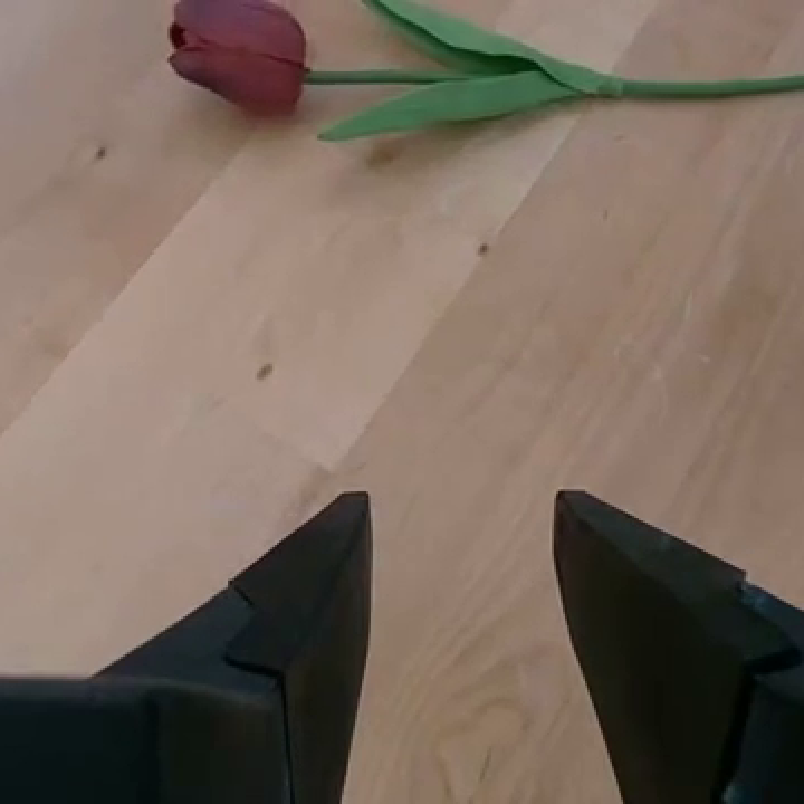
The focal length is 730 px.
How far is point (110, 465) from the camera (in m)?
0.229
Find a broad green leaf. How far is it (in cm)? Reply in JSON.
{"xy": [481, 99], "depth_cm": 26.0}
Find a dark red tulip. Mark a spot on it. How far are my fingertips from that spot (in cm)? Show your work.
Where the fingertips would meet: pixel (461, 536), depth ≈ 11.0 cm
Dark red tulip: pixel (237, 36), depth ≈ 24.6 cm
Forward = object depth − fingertip depth = 24.6 − 11.0 = 13.6 cm
Right of the fingertips ≈ -6.4 cm
Down from the fingertips ≈ -14.7 cm
Straight-line distance = √(forward² + right² + down²) = √(13.6² + (-6.4)² + (-14.7)²) = 21.0 cm
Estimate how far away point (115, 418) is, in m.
0.233
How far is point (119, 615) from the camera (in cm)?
21.7
